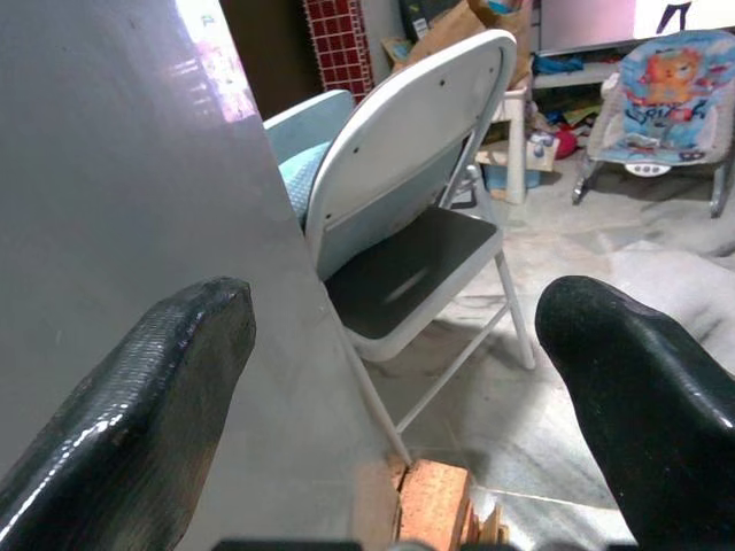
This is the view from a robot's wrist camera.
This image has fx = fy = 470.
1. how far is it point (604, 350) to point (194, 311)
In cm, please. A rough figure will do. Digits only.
7
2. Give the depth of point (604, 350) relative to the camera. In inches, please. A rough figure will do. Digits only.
3
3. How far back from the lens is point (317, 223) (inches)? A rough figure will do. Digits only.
23
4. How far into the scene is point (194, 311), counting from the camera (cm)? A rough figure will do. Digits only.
8
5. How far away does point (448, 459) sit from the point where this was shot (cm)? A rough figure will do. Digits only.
98
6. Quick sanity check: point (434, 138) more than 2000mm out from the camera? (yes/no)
no
